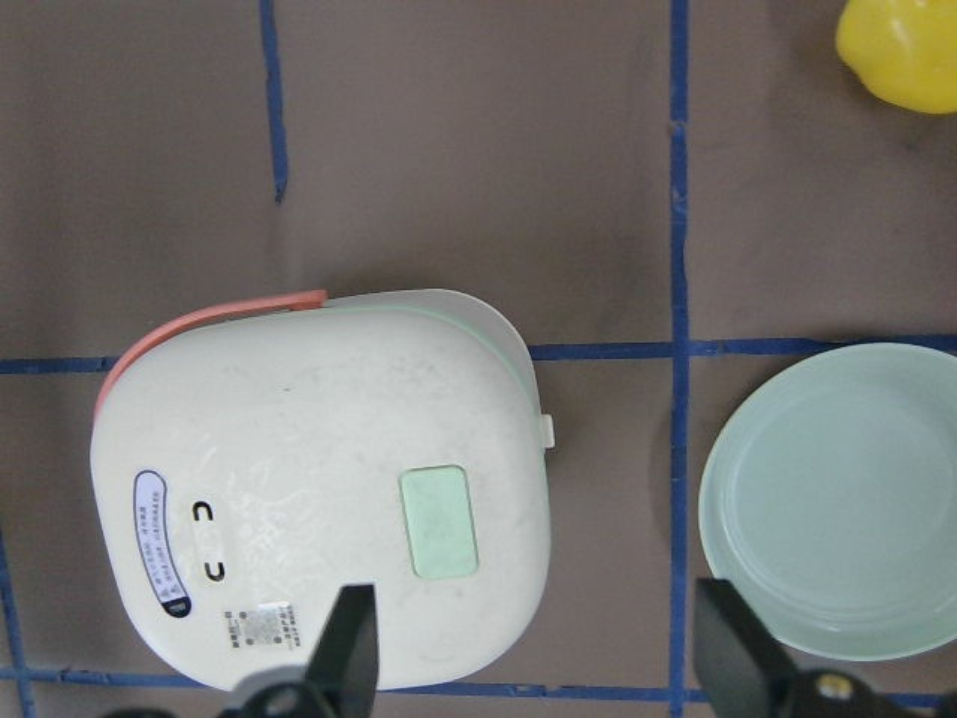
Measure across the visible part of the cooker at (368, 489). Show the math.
Physical size ≈ 18.5 cm
Edges: (95, 493), (546, 487)
Size in the image = √((546 - 95)² + (493 - 487)²) = 451 px
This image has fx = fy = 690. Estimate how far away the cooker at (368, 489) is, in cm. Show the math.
Distance from the camera = focal length × physical size / size in the image = 690 × 18.5 / 451 = 28.3 cm
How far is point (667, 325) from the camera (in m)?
0.43
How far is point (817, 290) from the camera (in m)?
0.41
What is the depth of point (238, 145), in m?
0.43
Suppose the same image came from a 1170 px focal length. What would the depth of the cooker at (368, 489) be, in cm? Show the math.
Distance from the camera = focal length × physical size / size in the image = 1170 × 18.5 / 451 = 48.0 cm
